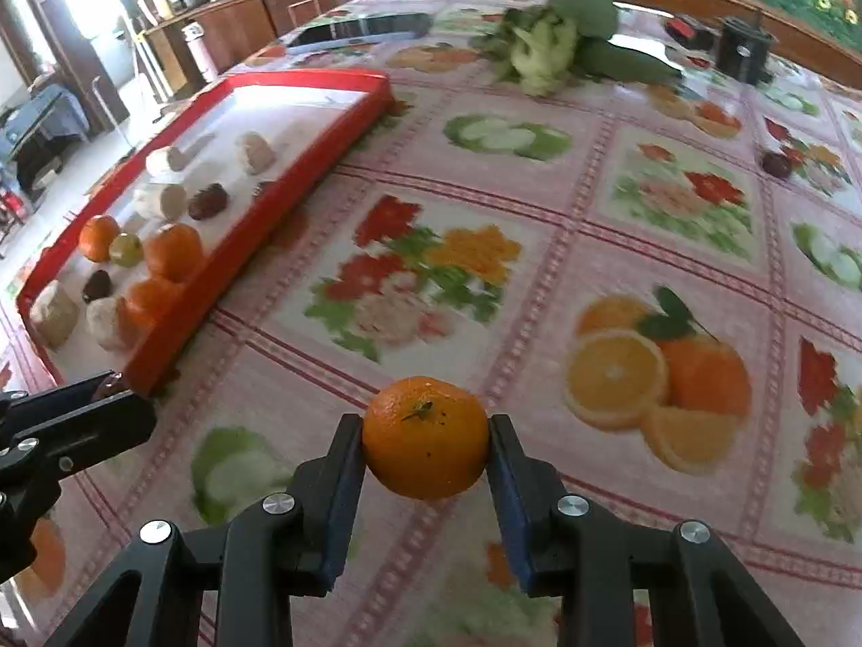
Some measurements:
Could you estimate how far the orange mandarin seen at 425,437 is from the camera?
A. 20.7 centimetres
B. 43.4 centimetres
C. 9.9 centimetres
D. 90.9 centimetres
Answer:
C.
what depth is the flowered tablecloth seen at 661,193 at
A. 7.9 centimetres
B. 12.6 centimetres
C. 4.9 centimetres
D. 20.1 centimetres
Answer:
D.
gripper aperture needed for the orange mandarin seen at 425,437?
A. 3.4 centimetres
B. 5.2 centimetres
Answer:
A.
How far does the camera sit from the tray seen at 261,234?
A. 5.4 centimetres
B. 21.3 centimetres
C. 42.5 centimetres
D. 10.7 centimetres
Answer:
B.
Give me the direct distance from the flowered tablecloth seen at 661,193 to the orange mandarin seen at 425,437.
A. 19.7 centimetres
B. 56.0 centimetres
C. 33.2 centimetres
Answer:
A.
